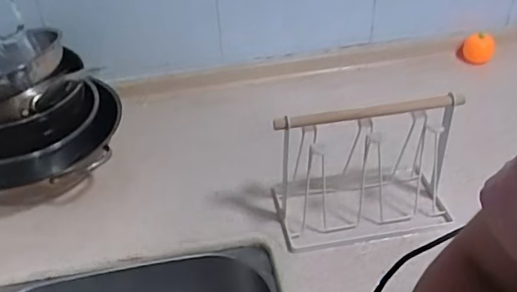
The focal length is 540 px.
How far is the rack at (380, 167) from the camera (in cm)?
74.1
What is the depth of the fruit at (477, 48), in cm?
111.2
